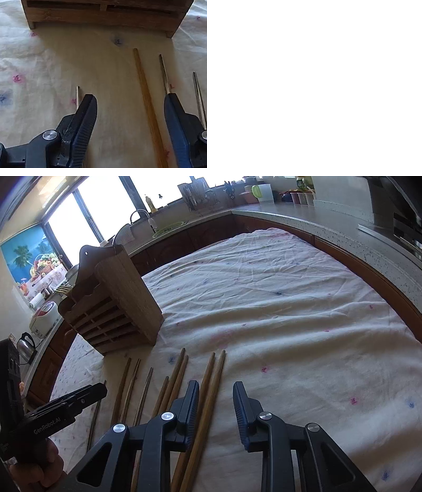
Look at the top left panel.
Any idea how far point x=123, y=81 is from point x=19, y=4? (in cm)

It's about 13.1 cm.

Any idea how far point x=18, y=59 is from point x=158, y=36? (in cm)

It's about 12.9 cm.

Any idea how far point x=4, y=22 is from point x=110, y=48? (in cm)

It's about 10.6 cm.

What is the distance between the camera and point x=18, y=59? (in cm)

Roughly 15.3 cm from the viewpoint.

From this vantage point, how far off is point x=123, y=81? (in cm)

Point x=123, y=81 sits about 15.5 cm away.

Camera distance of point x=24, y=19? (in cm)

17.1 cm.

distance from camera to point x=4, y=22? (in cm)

Roughly 16.7 cm.

